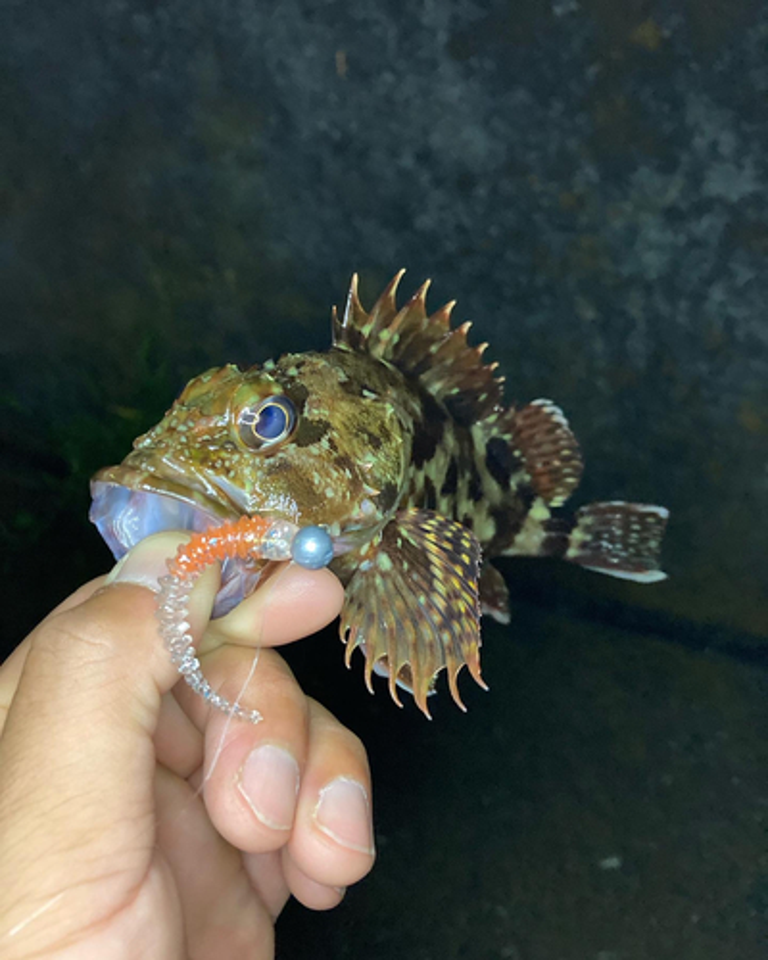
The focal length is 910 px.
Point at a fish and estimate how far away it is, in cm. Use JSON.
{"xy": [379, 484], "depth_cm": 20.2}
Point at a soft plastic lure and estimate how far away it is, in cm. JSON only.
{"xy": [217, 552], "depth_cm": 14.5}
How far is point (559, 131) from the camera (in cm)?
28.7
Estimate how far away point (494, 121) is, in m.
0.29
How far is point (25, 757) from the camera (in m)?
0.14
